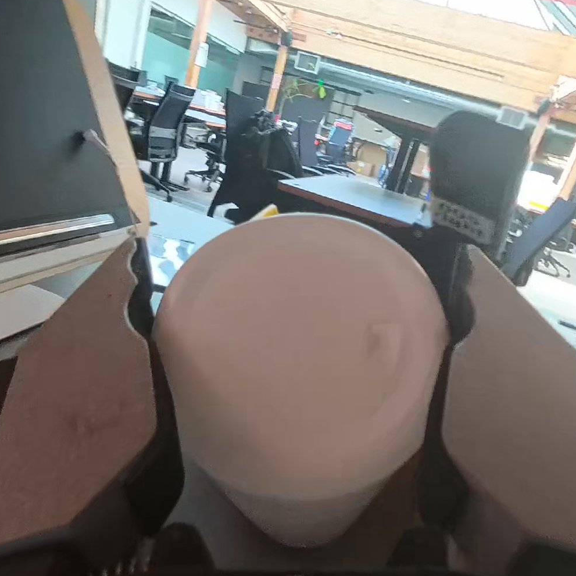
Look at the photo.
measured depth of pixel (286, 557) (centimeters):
25.5
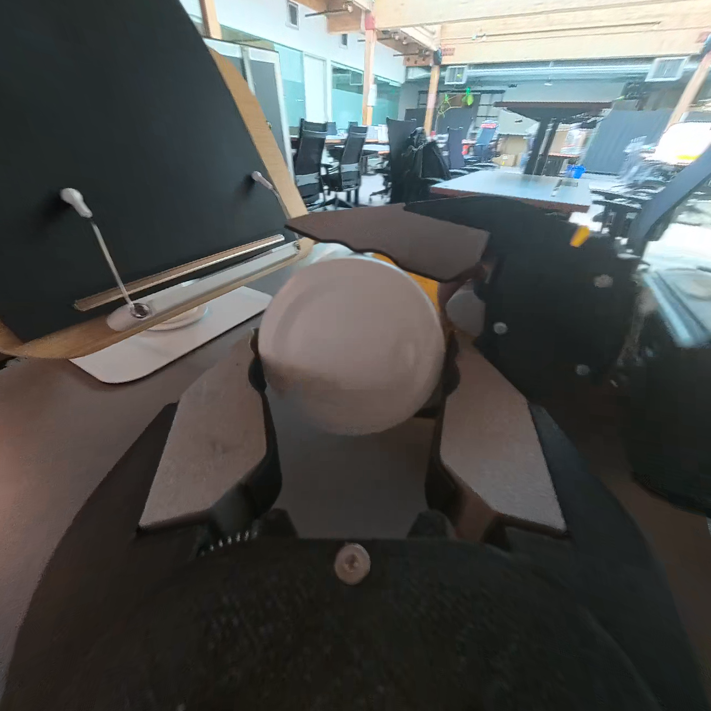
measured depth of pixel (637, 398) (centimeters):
7.7
